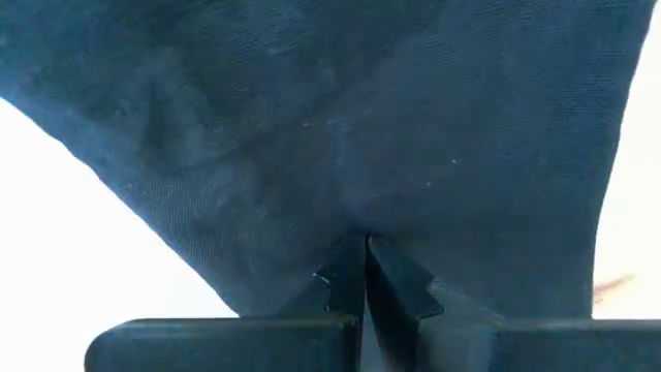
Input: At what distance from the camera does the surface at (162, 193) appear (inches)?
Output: It's roughly 3.9 inches from the lens.
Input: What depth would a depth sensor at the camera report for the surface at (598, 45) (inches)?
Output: 3.4 inches, roughly.
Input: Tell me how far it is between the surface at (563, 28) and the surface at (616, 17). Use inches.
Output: Approximately 0.5 inches.
